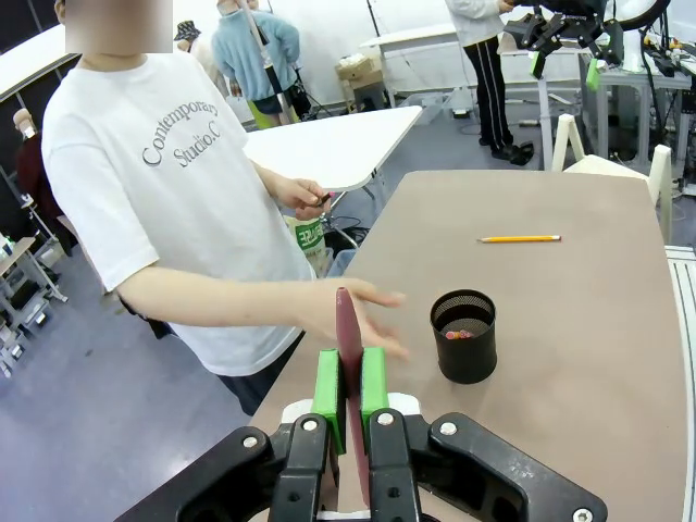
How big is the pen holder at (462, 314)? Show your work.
Actual size ≈ 12.5 cm
Opposite edges: (462, 290), (464, 383)
Size in pixels = √((464 - 462)² + (383 - 290)²) = 93 px
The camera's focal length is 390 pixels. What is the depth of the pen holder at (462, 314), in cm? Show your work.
Distance from the camera = focal length · actual size / size in pixels = 390 · 12.5 / 93 = 52.4 cm
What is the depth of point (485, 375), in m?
0.500
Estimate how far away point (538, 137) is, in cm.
282.8
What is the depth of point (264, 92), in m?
2.585
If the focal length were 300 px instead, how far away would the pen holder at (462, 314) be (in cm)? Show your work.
Distance from the camera = focal length · actual size / size in pixels = 300 · 12.5 / 93 = 40.3 cm
